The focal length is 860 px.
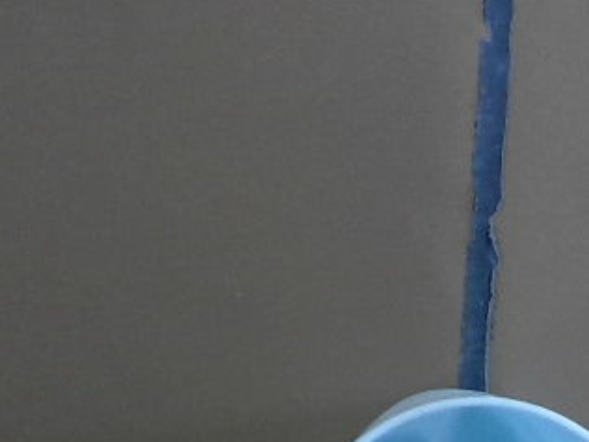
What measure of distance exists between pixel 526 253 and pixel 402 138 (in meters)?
0.051

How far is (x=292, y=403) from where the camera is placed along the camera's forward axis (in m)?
0.259

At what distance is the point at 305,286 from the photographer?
0.261 meters

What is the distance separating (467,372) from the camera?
10.05 inches

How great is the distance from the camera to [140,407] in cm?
26.4

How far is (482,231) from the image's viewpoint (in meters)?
0.257

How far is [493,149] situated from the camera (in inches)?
10.15

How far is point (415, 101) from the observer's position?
0.261m

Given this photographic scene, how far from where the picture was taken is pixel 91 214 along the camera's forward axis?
268 mm

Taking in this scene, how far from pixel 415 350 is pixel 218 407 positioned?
0.061 metres

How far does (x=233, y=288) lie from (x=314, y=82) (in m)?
0.068

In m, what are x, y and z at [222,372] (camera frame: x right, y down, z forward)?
(-0.021, 0.045, 0.262)

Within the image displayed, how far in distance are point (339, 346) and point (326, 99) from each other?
7.5 cm

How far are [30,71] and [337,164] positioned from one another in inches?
3.90

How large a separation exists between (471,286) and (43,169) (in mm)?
135

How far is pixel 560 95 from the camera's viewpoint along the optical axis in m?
0.257

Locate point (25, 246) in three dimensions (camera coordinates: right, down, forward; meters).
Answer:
(-0.081, 0.007, 0.269)

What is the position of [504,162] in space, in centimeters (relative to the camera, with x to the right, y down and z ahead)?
(6.4, -1.8, 25.7)
